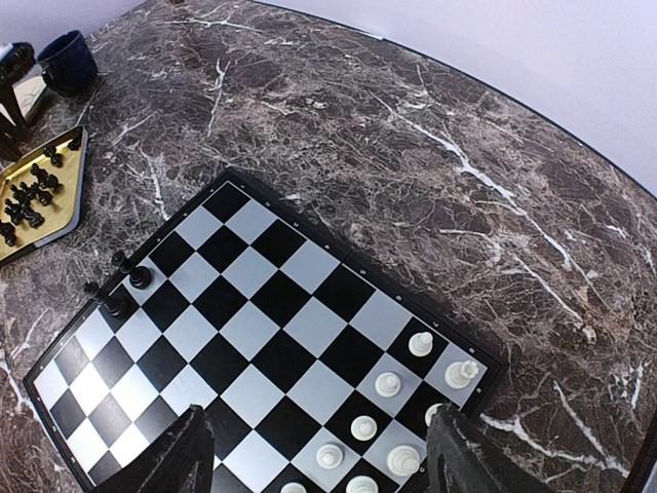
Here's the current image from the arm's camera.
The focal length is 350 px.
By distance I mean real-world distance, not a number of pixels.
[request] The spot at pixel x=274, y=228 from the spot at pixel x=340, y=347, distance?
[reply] The distance is about 106 mm.
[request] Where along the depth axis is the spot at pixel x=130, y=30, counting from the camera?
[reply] Maybe 547 mm.
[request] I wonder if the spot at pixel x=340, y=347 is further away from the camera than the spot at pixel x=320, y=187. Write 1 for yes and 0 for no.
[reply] 0
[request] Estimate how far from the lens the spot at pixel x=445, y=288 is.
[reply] The depth is 257 mm.
